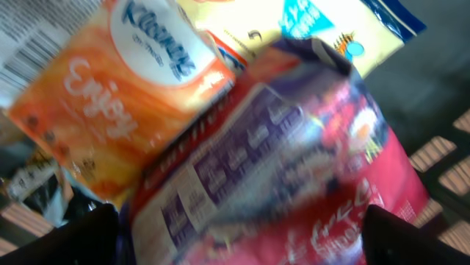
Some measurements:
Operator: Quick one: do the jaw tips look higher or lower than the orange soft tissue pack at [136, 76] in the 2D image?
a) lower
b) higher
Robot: a
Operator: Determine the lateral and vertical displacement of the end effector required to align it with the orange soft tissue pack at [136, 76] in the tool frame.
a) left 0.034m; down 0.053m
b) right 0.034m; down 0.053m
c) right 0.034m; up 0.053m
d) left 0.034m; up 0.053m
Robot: d
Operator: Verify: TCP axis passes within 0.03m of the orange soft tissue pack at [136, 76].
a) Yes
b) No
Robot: b
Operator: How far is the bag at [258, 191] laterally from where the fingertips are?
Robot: right 0.008m
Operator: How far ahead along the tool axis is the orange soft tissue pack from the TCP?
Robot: 0.012m
